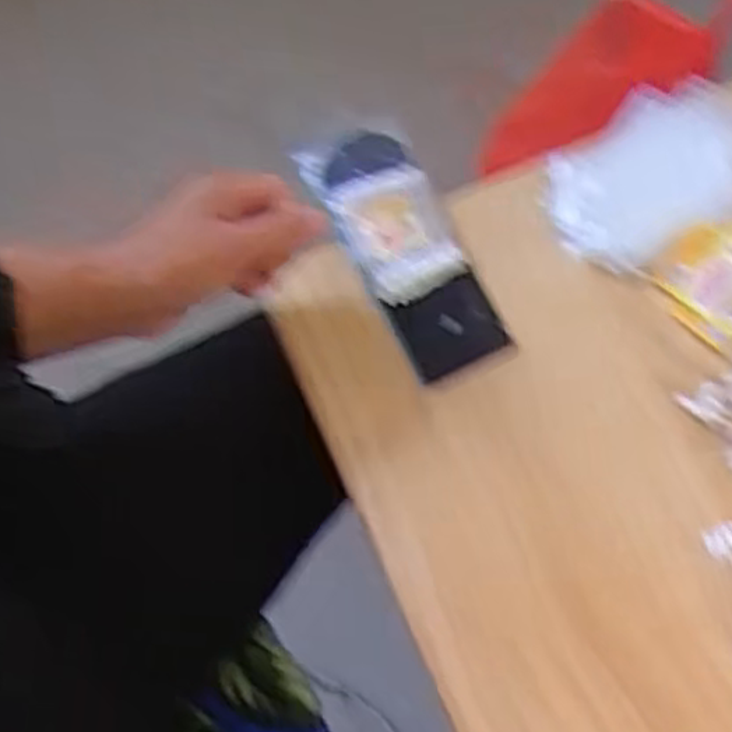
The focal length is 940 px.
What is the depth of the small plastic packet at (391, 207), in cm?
56.2
